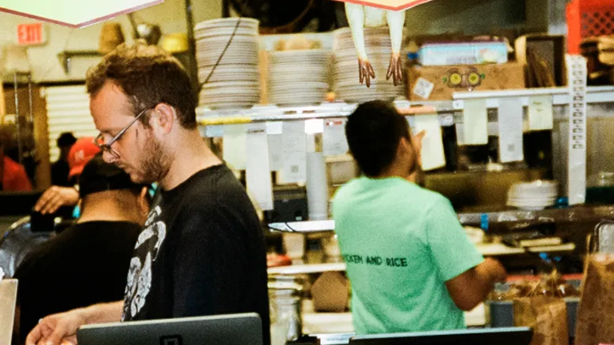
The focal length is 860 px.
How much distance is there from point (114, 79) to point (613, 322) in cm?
259

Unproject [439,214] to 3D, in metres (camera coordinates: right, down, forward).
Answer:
(0.48, 0.15, 3.18)

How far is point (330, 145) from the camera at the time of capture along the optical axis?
4.31m

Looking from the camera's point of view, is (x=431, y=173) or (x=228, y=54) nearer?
(x=228, y=54)

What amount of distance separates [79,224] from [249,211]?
4.45 feet

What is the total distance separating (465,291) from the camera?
3137 millimetres

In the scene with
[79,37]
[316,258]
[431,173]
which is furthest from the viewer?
[79,37]

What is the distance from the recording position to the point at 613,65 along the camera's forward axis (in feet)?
14.4

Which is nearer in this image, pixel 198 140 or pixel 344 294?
pixel 198 140

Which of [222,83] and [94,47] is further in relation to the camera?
[94,47]

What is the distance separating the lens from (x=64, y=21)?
2.19 metres

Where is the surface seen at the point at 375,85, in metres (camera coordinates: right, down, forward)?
(0.34, -0.43, 4.25)

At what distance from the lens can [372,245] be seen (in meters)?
3.30

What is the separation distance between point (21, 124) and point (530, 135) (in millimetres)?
5334

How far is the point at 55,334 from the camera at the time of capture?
2.62 meters

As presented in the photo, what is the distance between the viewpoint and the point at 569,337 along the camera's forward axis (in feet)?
13.7

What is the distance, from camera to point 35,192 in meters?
7.48

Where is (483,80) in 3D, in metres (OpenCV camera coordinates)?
(0.88, -0.46, 4.37)

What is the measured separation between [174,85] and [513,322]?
232 centimetres

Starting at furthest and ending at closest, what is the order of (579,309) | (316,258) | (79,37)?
(79,37), (316,258), (579,309)

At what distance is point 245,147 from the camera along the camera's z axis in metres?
4.20

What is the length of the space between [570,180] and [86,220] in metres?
2.38

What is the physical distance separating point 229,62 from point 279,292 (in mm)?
1131
